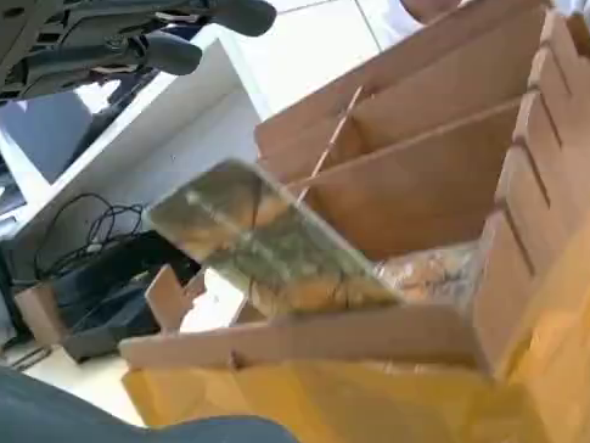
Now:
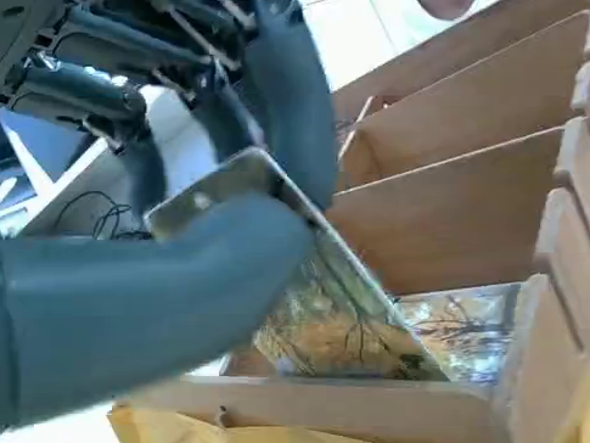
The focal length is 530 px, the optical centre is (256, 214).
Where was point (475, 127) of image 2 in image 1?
[450, 111]
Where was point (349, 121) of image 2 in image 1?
[342, 108]
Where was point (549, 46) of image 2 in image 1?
[512, 38]
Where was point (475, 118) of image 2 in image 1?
[450, 103]
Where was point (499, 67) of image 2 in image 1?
[470, 57]
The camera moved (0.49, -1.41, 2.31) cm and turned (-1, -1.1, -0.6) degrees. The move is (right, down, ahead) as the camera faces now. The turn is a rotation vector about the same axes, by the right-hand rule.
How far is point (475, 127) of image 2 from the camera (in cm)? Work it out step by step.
Same point in image 1: (450, 111)
Lens distortion: small
Corrected for the turn = (450, 111) rotated by (1, 1.1, 0.6) degrees = (463, 103)
Parallax in y = 103 - 127 = -24 px
Pixels from centre = 103 - 214 = -111 px
Depth = (focal length × move down - pixels from centre × move ahead) / parallax = (530 × (-1.41) - (-111) × 2.31) / (-24) = (-747.3 - (-256.41)) / (-24) = -490.89 / (-24) = 20.5 cm
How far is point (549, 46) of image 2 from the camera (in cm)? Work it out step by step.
Same point in image 1: (512, 38)
Lens distortion: small
Corrected for the turn = (512, 38) rotated by (1, 1.1, 0.6) degrees = (528, 29)
Parallax in x = 528 - 549 = -21 px
Pixels from centre = 528 - 256 = 272 px
Depth = (focal length × move right - pixels from centre × move ahead) / parallax = (530 × 0.49 - 272 × 2.31) / (-21) = (259.7 - 628.32) / (-21) = -368.62 / (-21) = 17.6 cm
